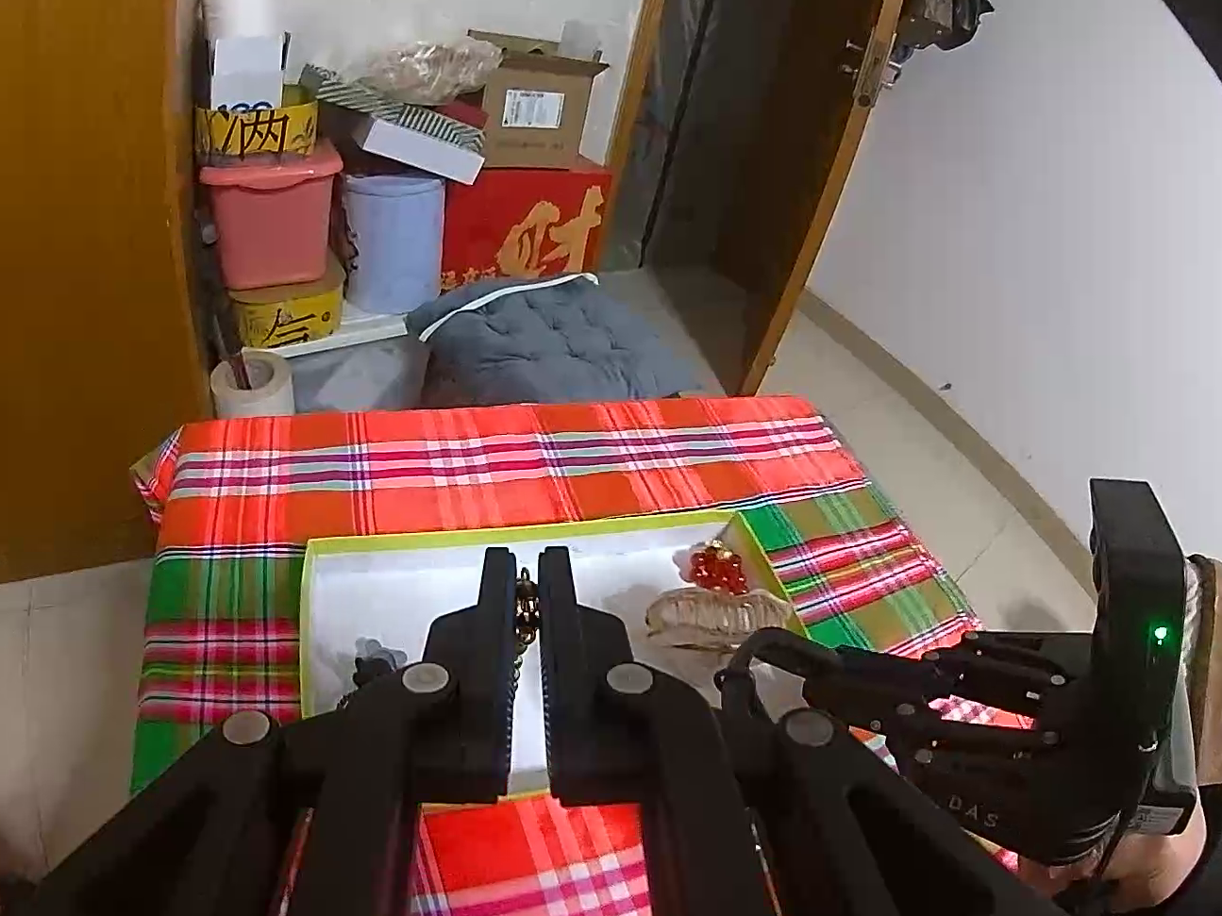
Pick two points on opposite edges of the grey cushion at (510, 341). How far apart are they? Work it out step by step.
Physical span ≈ 40.1 cm
Endpoints: (428, 344), (657, 337)
Span in the image = √((657 - 428)² + (344 - 337)²) = 229 px
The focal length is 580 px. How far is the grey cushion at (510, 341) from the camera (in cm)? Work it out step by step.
Distance = focal length × physical span / span in the image = 580 × 40.1 / 229 = 101.6 cm
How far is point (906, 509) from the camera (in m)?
1.259
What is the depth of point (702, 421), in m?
0.507
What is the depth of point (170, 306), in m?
0.575
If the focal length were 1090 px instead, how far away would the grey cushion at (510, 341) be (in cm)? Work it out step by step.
Distance = focal length × physical span / span in the image = 1090 × 40.1 / 229 = 190.9 cm
